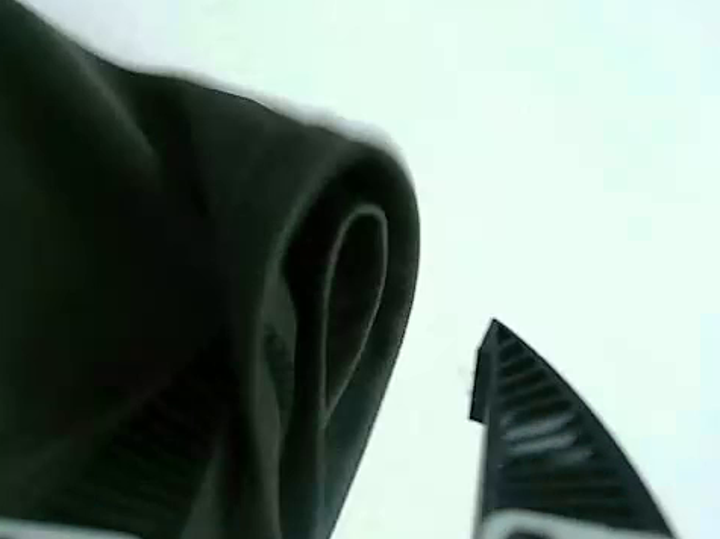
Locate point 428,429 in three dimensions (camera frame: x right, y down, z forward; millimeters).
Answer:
(23, 54, 235)

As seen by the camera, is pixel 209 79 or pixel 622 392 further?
pixel 622 392

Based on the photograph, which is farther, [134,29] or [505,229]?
[505,229]

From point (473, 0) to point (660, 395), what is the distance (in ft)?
0.573

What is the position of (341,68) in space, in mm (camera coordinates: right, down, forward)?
(-6, -67, 227)

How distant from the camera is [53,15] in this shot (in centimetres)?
18.4

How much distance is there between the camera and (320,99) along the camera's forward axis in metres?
0.222

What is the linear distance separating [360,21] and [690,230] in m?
0.176

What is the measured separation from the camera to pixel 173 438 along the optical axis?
95 mm

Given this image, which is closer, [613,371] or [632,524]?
[632,524]

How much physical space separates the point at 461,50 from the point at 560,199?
69 mm

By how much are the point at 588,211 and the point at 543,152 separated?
1.23 inches

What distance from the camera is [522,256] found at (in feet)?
0.847

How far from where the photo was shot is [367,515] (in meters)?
0.223

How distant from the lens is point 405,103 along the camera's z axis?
0.238 m

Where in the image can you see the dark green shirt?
(55,286)

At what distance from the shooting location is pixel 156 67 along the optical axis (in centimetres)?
19.7

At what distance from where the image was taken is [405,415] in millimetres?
231
